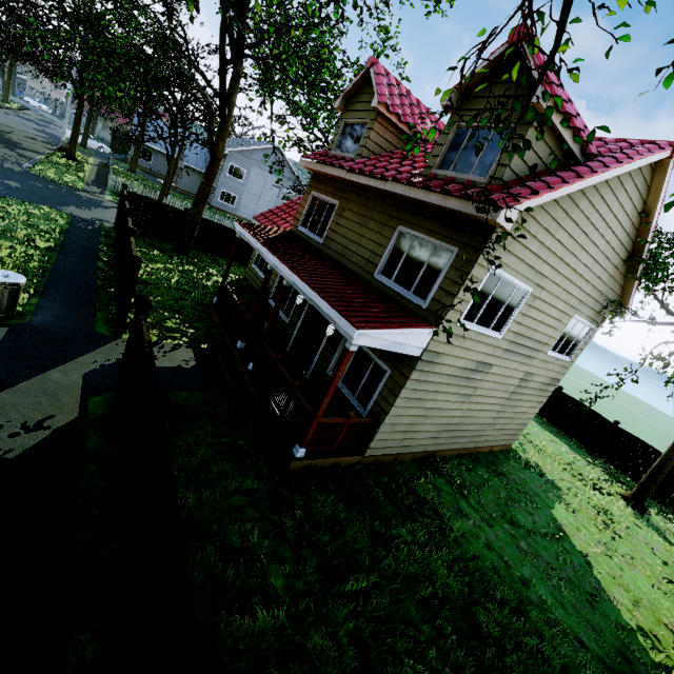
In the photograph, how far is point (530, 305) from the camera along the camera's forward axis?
8438 mm

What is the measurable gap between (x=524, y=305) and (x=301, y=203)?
8344 millimetres

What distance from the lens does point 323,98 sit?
14391 millimetres

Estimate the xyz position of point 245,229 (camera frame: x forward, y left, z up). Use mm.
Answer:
(10844, 2931, 3473)

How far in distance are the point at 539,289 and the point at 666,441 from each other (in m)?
36.2

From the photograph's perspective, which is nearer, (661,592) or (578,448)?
(661,592)

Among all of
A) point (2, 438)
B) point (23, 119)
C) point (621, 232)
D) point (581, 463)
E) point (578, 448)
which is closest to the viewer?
point (2, 438)

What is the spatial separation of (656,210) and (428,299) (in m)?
6.77

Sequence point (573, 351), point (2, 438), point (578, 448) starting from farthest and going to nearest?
1. point (578, 448)
2. point (573, 351)
3. point (2, 438)

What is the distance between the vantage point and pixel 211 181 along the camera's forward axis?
16.4 m

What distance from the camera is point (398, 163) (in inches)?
354

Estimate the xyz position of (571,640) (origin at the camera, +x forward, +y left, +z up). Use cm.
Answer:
(623, -433, -561)

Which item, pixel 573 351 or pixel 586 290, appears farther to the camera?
pixel 573 351

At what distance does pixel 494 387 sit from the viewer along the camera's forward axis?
969 centimetres

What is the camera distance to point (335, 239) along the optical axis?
10.4 metres

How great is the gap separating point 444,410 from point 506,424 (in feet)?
13.6

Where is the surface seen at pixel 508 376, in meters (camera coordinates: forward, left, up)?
(9.81, -4.98, -1.15)

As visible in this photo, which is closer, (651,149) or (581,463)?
(651,149)

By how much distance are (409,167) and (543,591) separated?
1001cm

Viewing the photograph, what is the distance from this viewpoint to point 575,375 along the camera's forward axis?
164ft

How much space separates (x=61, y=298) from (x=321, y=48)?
1274cm

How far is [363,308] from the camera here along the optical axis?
6941mm

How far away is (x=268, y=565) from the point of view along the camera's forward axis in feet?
16.9
